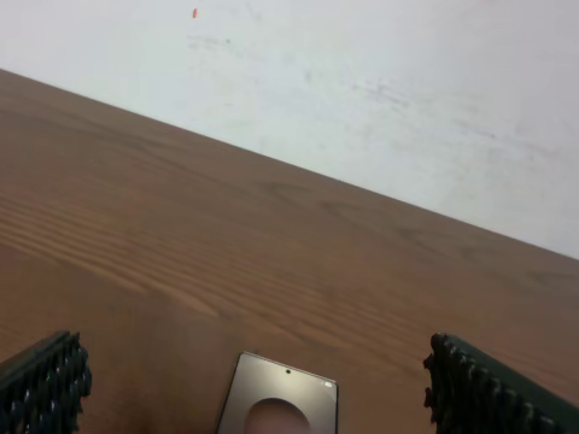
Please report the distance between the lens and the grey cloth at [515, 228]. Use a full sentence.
There isn't a grey cloth in this view.
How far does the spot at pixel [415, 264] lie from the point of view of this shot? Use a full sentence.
The spot at pixel [415, 264] sits 47.5 cm from the camera.
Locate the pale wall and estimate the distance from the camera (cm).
[360, 97], 54.5 cm
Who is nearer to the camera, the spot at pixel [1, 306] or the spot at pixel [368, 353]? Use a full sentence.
Of the spot at pixel [1, 306] and the spot at pixel [368, 353], nearest the camera position is the spot at pixel [1, 306].
